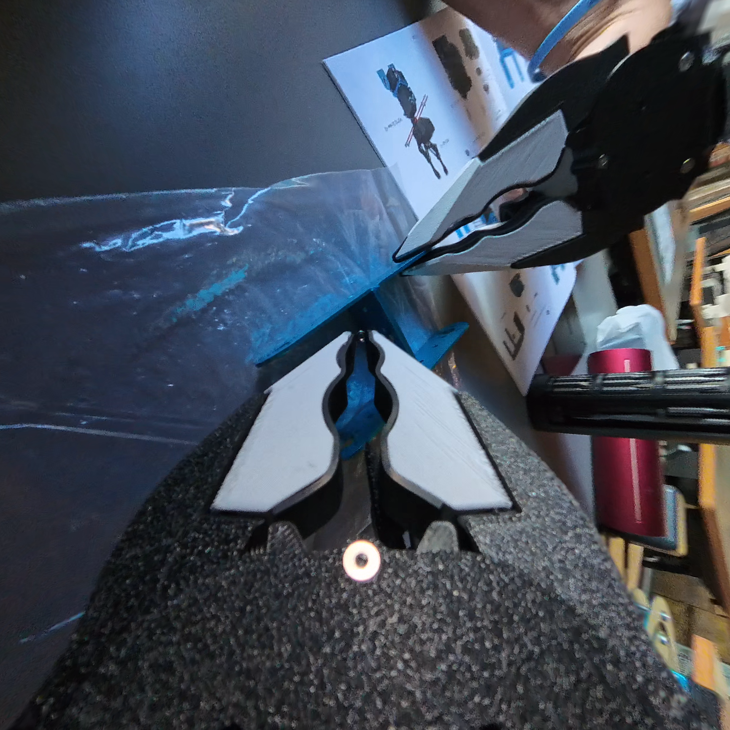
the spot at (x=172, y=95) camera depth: 12 cm
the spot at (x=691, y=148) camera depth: 15 cm
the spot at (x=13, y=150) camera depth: 10 cm
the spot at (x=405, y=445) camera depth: 8 cm
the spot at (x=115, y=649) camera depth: 4 cm
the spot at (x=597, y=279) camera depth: 45 cm
